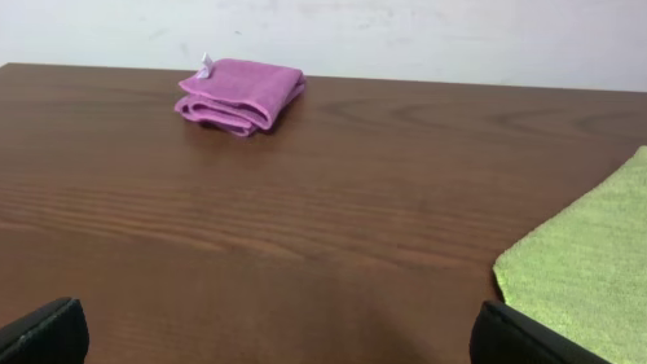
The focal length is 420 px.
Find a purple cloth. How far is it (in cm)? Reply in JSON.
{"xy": [237, 100], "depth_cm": 45.1}
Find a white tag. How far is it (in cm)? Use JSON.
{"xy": [205, 71], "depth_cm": 50.3}
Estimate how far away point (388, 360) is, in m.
0.25
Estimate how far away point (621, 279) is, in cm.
29.8
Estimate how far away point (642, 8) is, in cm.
51.5
